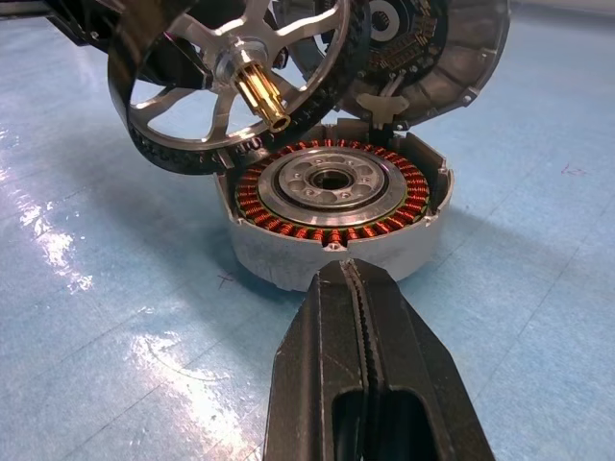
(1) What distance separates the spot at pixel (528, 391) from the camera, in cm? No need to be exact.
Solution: 12 cm
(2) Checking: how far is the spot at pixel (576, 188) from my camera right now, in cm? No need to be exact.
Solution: 20 cm
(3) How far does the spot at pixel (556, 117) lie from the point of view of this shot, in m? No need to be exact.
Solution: 0.26 m
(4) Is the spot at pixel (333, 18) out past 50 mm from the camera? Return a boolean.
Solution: true
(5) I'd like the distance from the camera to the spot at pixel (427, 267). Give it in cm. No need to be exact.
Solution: 16 cm
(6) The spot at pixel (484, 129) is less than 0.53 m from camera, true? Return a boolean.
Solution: true
